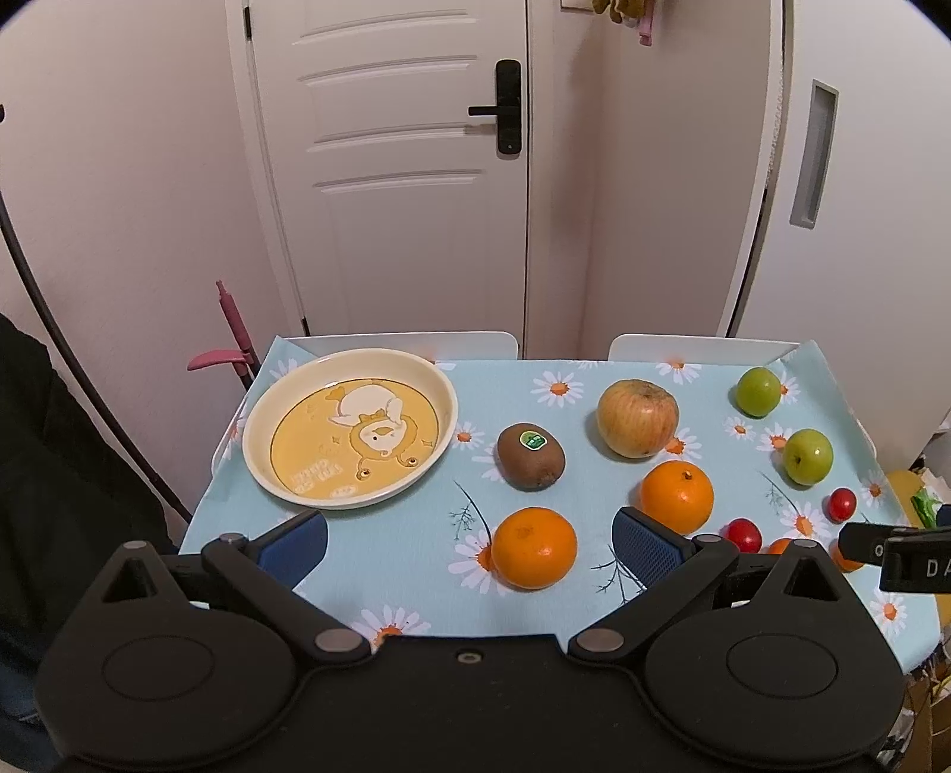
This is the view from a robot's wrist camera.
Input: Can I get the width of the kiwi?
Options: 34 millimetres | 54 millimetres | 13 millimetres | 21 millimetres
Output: 54 millimetres
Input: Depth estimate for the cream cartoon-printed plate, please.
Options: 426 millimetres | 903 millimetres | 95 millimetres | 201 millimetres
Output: 426 millimetres
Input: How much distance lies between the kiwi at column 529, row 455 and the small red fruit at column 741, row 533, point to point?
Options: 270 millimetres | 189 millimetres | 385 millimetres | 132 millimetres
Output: 189 millimetres
